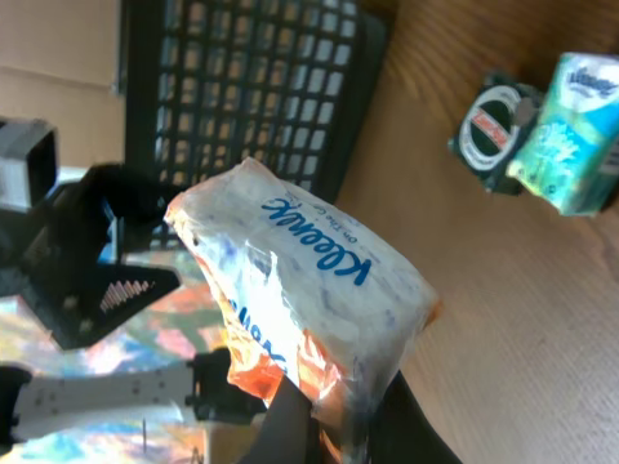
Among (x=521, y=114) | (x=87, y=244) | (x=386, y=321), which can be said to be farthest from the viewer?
(x=87, y=244)

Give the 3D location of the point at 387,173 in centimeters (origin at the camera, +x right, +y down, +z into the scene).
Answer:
(8.6, -6.4, 45.4)

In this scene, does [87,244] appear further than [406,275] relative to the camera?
Yes

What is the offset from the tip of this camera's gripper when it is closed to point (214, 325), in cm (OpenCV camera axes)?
(-29.9, 25.8, 123.2)

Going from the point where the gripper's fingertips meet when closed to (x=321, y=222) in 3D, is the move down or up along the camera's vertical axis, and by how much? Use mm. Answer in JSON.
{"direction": "up", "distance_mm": 37}

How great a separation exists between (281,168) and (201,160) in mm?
100

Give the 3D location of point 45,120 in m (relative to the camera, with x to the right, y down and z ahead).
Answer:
(-0.522, -0.222, 0.848)

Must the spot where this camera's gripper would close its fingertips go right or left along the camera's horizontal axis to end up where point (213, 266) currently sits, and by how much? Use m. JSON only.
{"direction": "left", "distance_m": 0.026}

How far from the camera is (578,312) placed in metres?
0.223

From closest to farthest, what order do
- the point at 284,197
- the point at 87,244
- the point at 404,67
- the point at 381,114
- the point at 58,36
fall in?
the point at 284,197, the point at 87,244, the point at 404,67, the point at 381,114, the point at 58,36

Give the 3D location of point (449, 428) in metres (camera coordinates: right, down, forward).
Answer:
(0.108, 0.152, 0.318)

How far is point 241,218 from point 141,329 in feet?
4.305

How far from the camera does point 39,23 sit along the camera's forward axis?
0.762 metres

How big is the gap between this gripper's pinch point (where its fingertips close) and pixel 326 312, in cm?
2.5

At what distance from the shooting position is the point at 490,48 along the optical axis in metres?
0.312

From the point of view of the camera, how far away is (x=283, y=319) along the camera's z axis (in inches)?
3.14

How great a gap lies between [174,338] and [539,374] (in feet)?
4.054

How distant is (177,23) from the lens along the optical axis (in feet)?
1.337

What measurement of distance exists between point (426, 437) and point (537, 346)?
229 millimetres

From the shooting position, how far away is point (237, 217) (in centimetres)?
10.1

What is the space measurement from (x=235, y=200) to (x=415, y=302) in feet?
0.167

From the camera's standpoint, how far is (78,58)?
799 millimetres

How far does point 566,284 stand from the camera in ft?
0.762

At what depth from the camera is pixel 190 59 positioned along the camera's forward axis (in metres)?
0.428

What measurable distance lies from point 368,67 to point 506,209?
0.283 metres

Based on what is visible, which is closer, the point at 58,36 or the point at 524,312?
the point at 524,312

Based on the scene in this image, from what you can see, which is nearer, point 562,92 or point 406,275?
point 406,275
